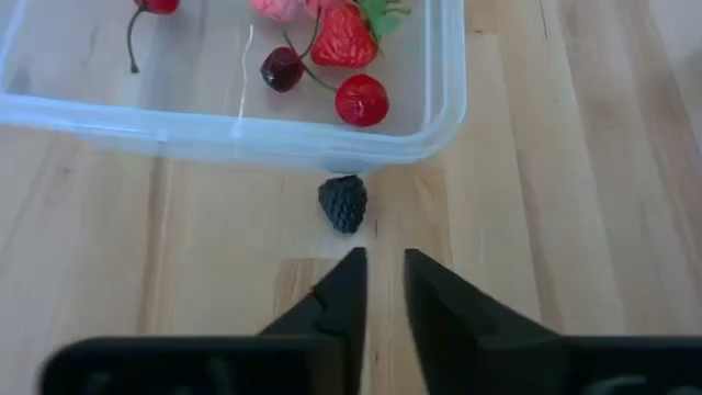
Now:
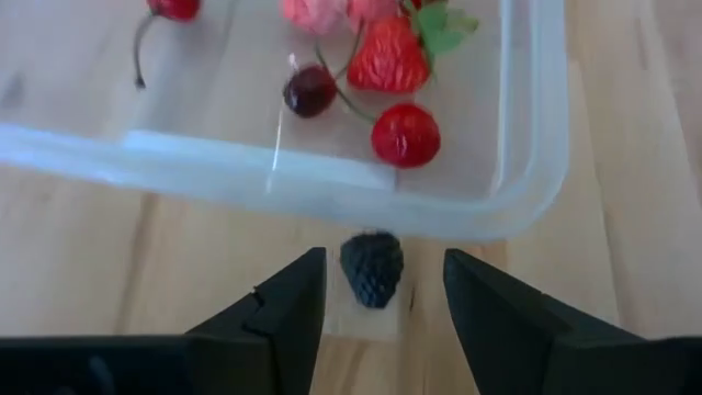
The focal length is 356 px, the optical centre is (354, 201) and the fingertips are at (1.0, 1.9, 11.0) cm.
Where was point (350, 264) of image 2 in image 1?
[327, 200]
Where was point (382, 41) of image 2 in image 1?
[337, 25]
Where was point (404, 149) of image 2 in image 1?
[361, 111]
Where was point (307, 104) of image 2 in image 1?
[281, 80]
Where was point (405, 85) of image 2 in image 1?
[358, 60]
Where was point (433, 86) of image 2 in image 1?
[381, 60]
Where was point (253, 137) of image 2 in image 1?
[236, 110]
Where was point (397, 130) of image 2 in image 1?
[355, 96]
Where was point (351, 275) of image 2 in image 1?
[328, 209]
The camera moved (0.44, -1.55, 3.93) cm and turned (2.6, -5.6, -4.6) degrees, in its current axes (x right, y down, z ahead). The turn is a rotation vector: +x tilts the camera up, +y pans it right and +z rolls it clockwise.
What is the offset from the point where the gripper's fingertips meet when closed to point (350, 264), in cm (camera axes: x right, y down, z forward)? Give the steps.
In image 1: (327, 200)
Lens distortion: small
Corrected for the turn = (327, 200) rotated by (-2.6, 5.6, 4.6) degrees = (361, 215)
Parallax in y = 215 - 264 = -49 px
Pixels from centre = 215 - 201 = 14 px
Depth = (focal length * move down - pixels from centre * move ahead) / parallax = (356 * (-1.55) - 14 * 3.93) / (-49) = (-551.8 - 55.02) / (-49) = -606.82 / (-49) = 12.4 cm
Right of the camera = (x - centre x) * depth / focal length = (350 - 354) * 12.4 / 356 = -0.1 cm
Down from the camera = (y - centre y) * depth / focal length = (264 - 201) * 12.4 / 356 = 2.2 cm
From the fingertips = (right, down, depth) - fingertips = (-0.1, 2.2, 12.4) - (1.0, 1.9, 11.0) = (-1.1, 0.3, 1.4) cm
Between the fingers? maybe
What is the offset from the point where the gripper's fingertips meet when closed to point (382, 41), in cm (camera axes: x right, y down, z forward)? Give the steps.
In image 1: (337, 25)
Lens distortion: small
Corrected for the turn = (337, 25) rotated by (-2.6, 5.6, 4.6) degrees = (385, 45)
Parallax in y = 45 - 41 = 4 px, too small to triangulate
Estimated depth ≈ 14.7 cm
Right of the camera = (x - centre x) * depth / focal length = (382 - 354) * 14.7 / 356 = 1.2 cm
Down from the camera = (y - centre y) * depth / focal length = (41 - 201) * 14.7 / 356 = -6.6 cm
From the fingertips = (right, down, depth) - fingertips = (1.2, -6.6, 14.7) - (1.0, 1.9, 11.0) = (0.2, -8.5, 3.7) cm
Between the fingers? no
